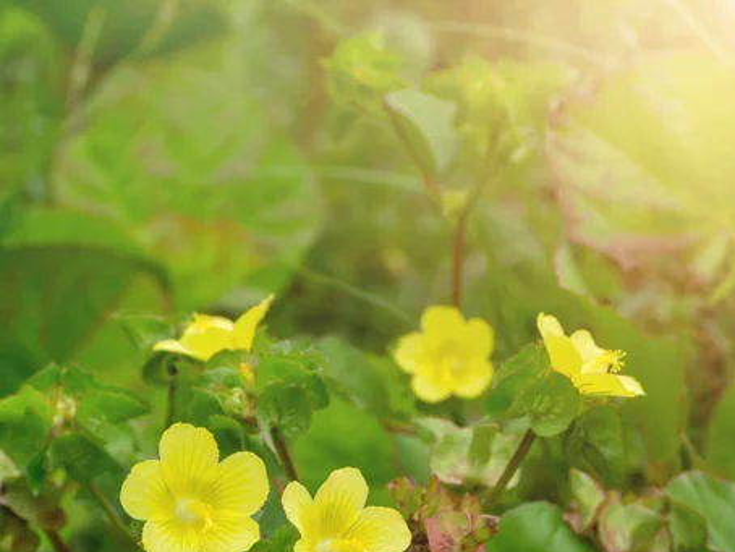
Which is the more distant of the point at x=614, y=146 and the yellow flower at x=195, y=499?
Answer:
point at x=614, y=146
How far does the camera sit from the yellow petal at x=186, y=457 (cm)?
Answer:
24.4
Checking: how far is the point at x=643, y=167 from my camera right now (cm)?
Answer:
33.9
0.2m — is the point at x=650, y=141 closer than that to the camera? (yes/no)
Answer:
no
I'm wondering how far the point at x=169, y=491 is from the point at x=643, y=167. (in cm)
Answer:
13.3
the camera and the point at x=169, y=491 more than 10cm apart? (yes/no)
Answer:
yes
